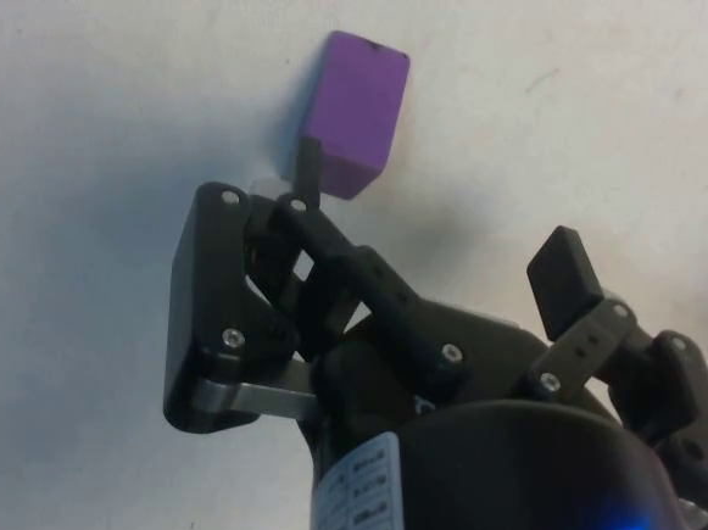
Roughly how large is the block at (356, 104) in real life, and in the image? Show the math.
True span ≈ 5.5 cm
Opposite edges: (330, 193), (375, 43)
Apparent span = √((375 − 330)² + (193 − 43)²) = 157 px
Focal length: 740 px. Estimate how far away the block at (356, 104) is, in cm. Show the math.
Depth = focal length × true span ÷ apparent span = 740 × 5.5 ÷ 157 = 25.9 cm
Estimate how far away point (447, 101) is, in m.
0.267
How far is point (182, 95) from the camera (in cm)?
26.5
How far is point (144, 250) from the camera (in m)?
0.304
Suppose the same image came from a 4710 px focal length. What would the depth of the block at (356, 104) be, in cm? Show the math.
Depth = focal length × true span ÷ apparent span = 4710 × 5.5 ÷ 157 = 165.0 cm
